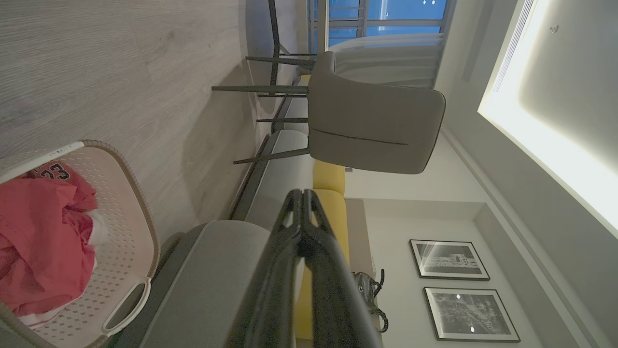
**Question:** what depth is the spot at (x=267, y=50) at
**Answer:** 1.73 m

**Question:** How far does the camera sit from the spot at (x=337, y=125)?
**Answer:** 1.02 m

**Question:** i need the depth for the spot at (x=454, y=195)
**Answer:** 2.64 m

